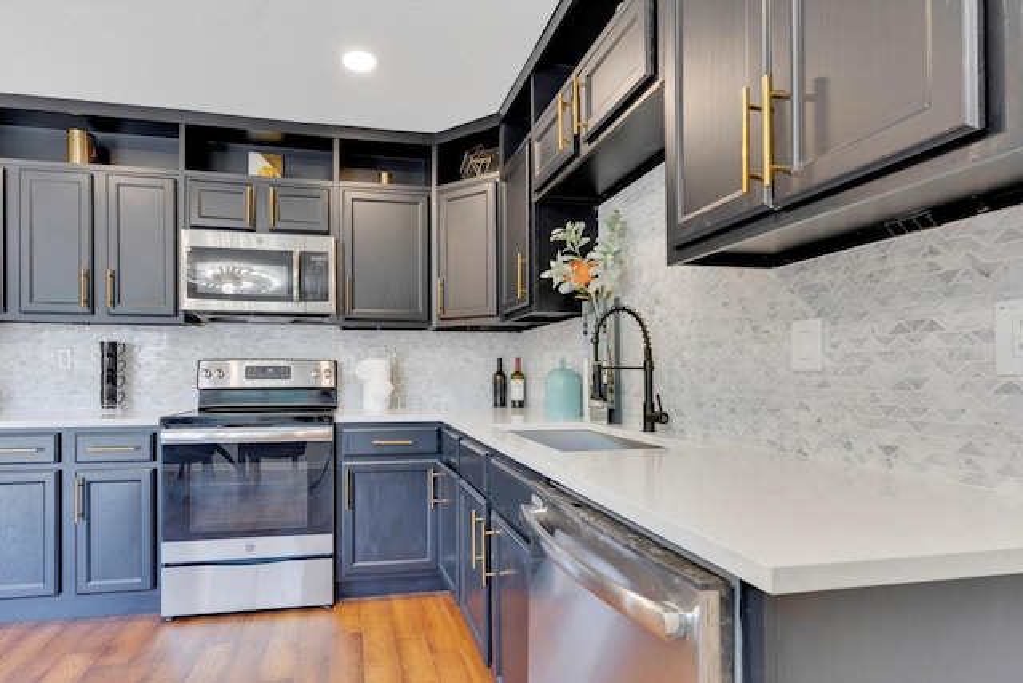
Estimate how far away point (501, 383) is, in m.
3.548
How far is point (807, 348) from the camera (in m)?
1.408
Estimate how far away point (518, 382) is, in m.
3.348
